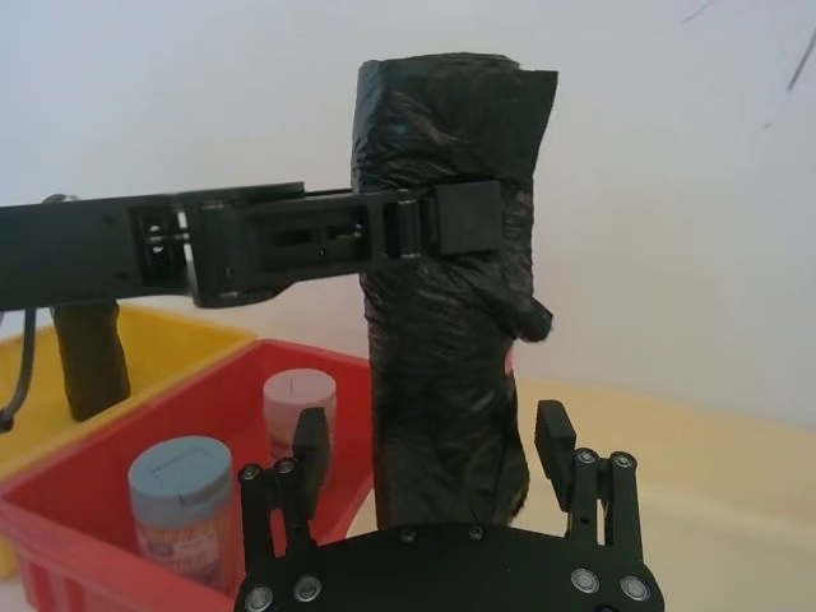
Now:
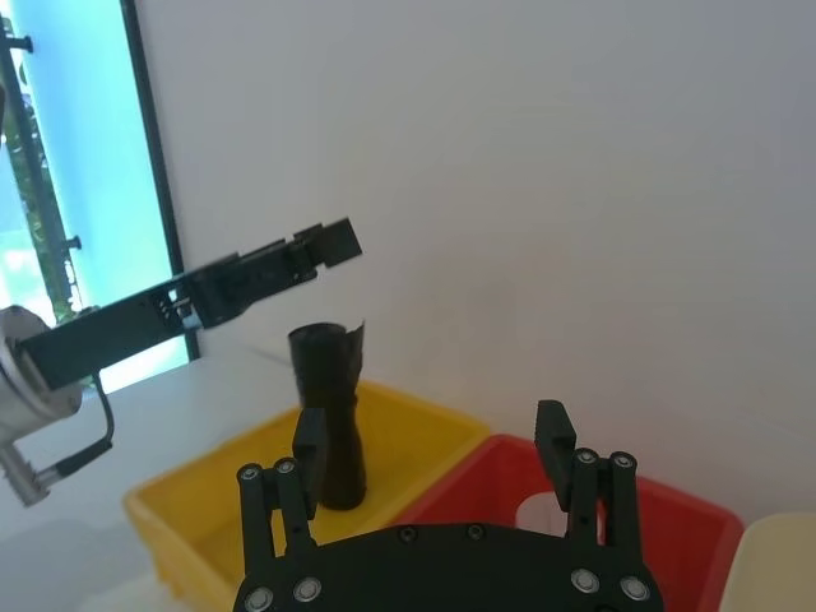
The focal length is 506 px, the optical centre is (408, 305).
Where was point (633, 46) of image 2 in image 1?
out of view
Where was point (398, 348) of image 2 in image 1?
hidden
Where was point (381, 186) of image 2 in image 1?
[153, 106]
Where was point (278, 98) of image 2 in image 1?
out of view
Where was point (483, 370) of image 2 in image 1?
hidden
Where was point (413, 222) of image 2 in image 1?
[186, 144]
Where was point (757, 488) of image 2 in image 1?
hidden
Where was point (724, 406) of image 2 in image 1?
hidden
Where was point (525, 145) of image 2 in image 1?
[291, 75]
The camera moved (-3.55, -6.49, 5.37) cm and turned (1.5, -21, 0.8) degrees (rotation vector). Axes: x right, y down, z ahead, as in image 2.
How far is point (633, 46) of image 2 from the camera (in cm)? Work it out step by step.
In image 1: out of view, so can't triangulate
Depth: about 34.6 cm
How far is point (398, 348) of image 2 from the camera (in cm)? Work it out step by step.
In image 1: hidden, so can't triangulate
Depth: about 57.4 cm
